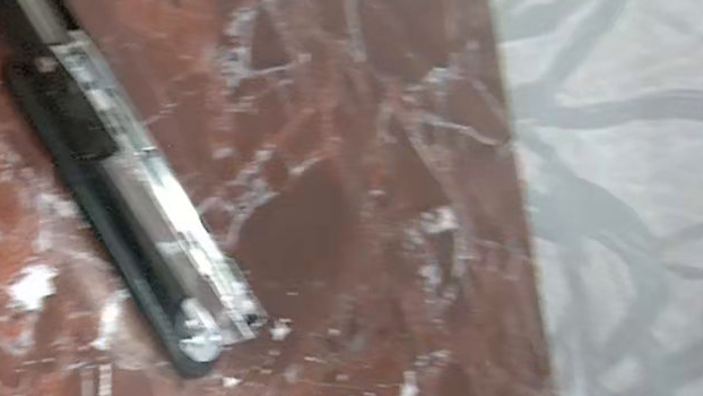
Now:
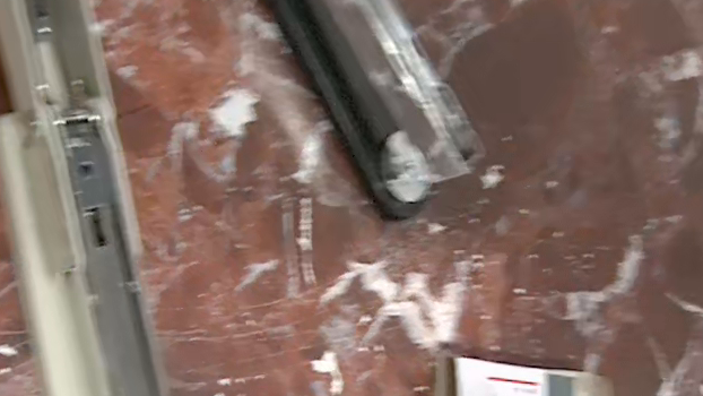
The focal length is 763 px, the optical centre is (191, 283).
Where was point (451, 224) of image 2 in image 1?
[245, 376]
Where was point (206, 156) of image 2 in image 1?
[3, 332]
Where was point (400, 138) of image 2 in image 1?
[192, 303]
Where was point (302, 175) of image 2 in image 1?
[101, 343]
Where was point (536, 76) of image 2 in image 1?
[315, 236]
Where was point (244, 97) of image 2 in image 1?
[42, 272]
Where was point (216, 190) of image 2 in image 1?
[14, 364]
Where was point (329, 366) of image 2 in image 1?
out of view
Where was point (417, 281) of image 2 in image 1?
out of view
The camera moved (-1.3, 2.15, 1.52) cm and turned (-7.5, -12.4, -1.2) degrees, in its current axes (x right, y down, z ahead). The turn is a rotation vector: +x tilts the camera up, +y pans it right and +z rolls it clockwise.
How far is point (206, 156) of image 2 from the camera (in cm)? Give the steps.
In image 1: (3, 332)
Lens distortion: small, but non-square pixels can throw off triangulation
Depth ~ 27.9 cm
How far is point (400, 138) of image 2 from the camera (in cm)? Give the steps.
In image 1: (192, 303)
Lens distortion: small, but non-square pixels can throw off triangulation
Depth ~ 32.1 cm
